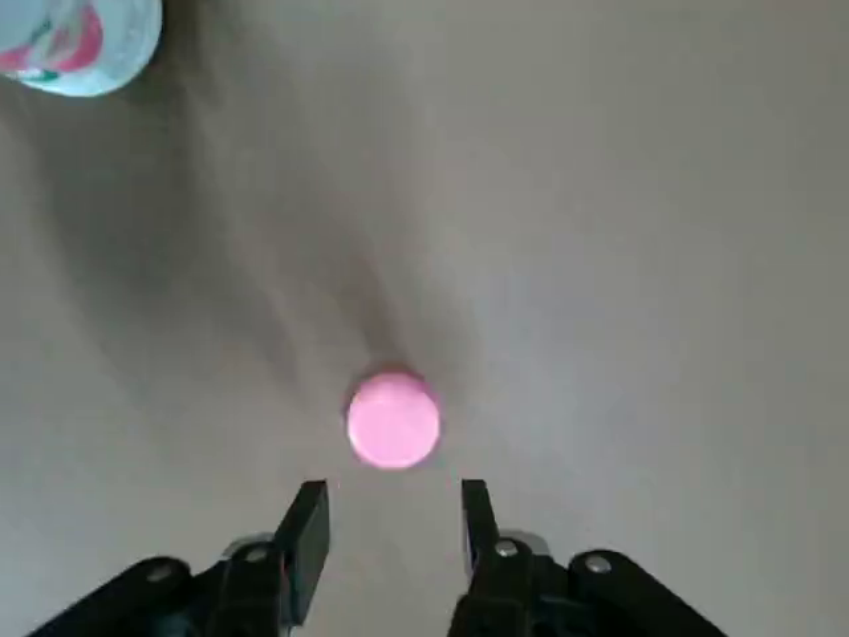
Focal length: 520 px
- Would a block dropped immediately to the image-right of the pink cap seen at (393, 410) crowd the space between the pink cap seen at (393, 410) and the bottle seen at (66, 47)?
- no
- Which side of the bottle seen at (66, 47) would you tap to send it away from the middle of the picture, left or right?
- right
